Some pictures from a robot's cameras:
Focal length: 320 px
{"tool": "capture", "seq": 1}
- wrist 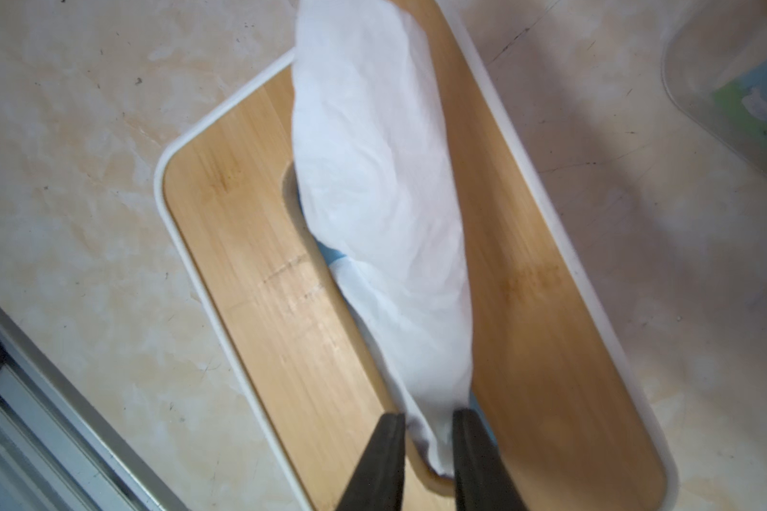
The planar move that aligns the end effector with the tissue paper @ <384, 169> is 10 mm to the left and 70 mm up.
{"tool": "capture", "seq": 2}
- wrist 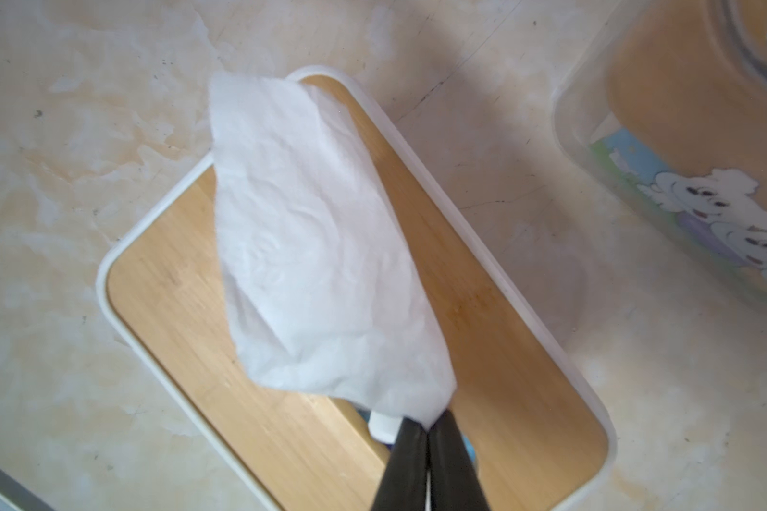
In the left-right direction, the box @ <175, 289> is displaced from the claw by 90 mm to the left.
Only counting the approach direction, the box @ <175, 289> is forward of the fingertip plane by 34 mm.
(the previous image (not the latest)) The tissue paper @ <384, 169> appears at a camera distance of 77 mm.
